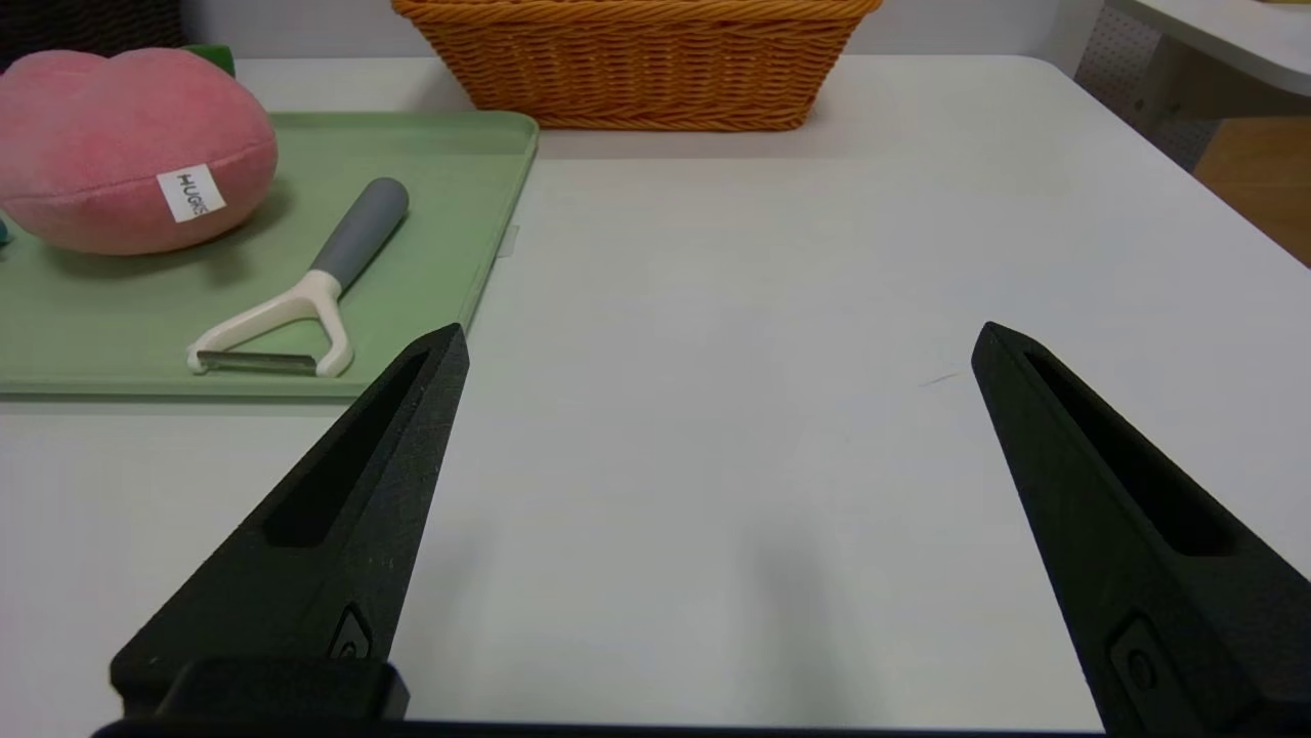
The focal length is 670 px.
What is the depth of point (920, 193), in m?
0.38
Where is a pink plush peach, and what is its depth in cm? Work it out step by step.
Position in the image: (129, 149)
Opposite edges: (139, 49), (139, 254)
Size in the image = 254 - 49 = 205 px
Actual size: about 9.6 cm
Distance = focal length * actual size / size in the image = 670 * 9.6 / 205 = 31.4 cm
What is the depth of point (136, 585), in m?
0.20
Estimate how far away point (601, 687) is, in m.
0.18
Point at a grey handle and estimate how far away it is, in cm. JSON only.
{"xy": [363, 236], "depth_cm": 32.4}
